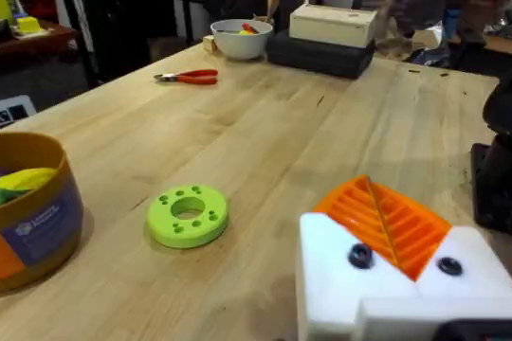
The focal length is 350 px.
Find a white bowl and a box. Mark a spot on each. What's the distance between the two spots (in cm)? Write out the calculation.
White bowl: pixel (241, 39), depth ≈ 79.1 cm
Box: pixel (334, 24), depth ≈ 77.0 cm
Offset in the image plane ≈ 21.1 cm
Depth offset = 79.1 − 77.0 = 2.1 cm
Straight-line distance = √(offset in the image plane² + depth offset²) = √(21.1² + 2.1²) = 21.2 cm
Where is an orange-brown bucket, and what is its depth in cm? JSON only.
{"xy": [21, 227], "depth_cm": 28.1}
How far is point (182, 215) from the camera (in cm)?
39.9
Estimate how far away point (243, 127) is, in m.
0.581
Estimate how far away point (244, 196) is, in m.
0.437
